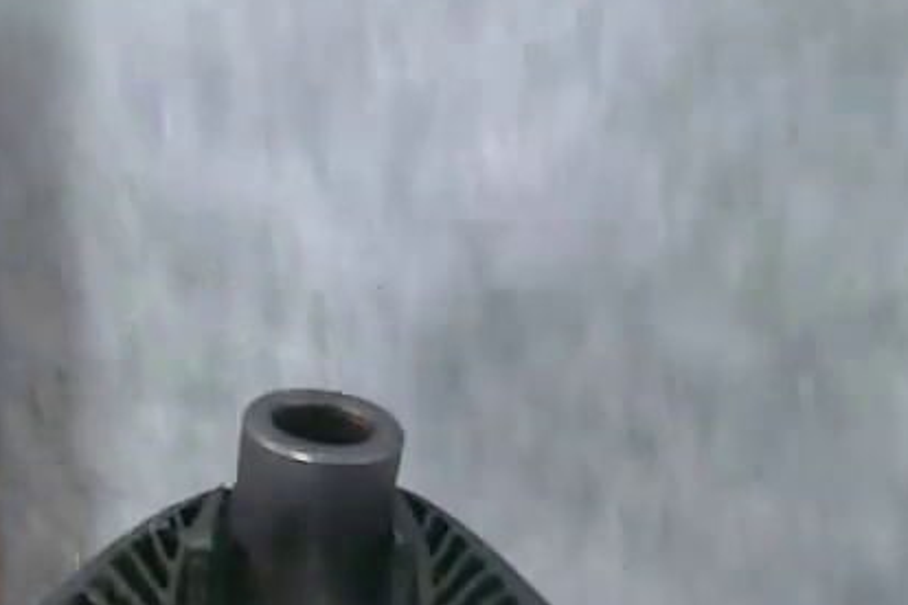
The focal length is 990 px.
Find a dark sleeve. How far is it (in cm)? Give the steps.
Location: (308, 568)
Opposite edges: (242, 548), (392, 562)
Apparent size = sqrt((392 - 242)**2 + (562 - 548)**2) = 151 px
True size ~ 1.8 cm
Distance = focal length * true size / apparent size = 990 * 1.8 / 151 = 11.8 cm
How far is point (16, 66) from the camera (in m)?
0.203
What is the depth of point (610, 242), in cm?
18.8
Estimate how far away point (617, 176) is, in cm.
19.0
